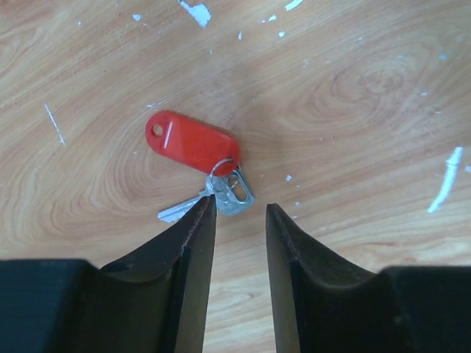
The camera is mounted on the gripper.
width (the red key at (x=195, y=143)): 2.2 cm
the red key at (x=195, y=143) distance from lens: 16.2 cm
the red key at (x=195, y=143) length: 5.0 cm
